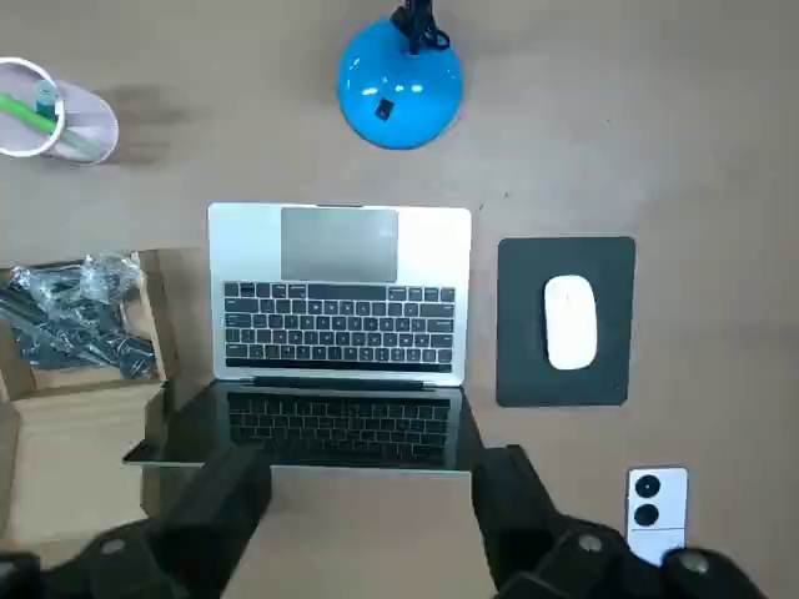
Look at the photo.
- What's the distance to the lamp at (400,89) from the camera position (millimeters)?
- I'd say 537 mm.
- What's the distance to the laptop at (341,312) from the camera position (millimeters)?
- I'd say 575 mm.
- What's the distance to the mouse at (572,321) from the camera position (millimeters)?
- I'd say 556 mm.
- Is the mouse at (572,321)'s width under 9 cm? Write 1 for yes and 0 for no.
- 1
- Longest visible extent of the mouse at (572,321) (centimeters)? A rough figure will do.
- Looks like 11 cm.
